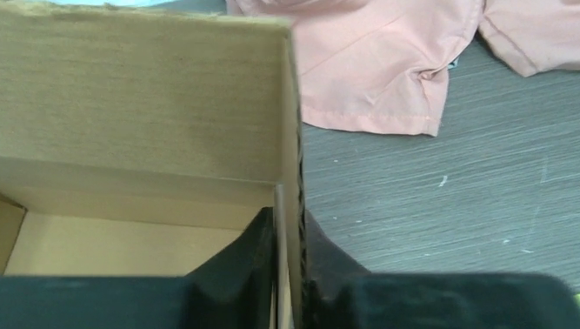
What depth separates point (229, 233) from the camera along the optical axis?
0.345 meters

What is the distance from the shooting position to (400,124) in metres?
0.360

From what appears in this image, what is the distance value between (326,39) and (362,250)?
0.226 meters

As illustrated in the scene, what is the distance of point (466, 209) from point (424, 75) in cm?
13.6

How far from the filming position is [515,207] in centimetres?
33.3

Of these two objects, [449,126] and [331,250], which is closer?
[331,250]

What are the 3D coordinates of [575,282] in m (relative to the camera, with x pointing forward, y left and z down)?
(0.303, -0.234, 0.097)

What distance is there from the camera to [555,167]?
0.344 m

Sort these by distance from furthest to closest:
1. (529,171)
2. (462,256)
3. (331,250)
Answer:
1. (529,171)
2. (462,256)
3. (331,250)

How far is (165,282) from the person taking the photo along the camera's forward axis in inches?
1.53

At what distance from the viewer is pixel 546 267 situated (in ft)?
1.018

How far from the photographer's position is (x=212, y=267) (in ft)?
0.287

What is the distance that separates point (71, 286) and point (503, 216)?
366mm

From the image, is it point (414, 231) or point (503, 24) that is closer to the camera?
point (414, 231)

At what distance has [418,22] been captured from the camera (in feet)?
1.286

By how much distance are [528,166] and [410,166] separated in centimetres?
10.8

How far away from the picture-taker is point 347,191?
357 millimetres

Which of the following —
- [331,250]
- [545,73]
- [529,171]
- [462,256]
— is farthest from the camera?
[545,73]

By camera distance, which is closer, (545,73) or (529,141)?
(529,141)

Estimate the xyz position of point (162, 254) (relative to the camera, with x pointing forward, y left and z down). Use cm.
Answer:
(34.5, 11.8, 8.3)

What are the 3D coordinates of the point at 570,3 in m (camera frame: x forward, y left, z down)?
(0.396, -0.297, -0.170)

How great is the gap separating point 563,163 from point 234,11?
1.176 ft

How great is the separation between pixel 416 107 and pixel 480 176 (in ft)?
0.287
